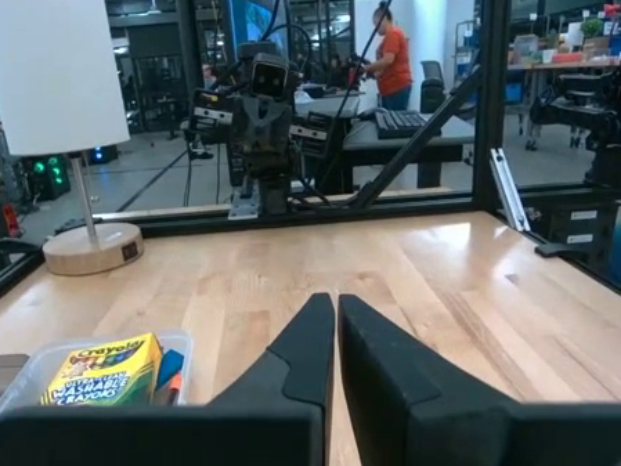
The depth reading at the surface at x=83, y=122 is 0.574 m.
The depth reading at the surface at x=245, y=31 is 1.088 m.
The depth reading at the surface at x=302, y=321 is 0.089 m.
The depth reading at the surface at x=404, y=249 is 0.635 m.
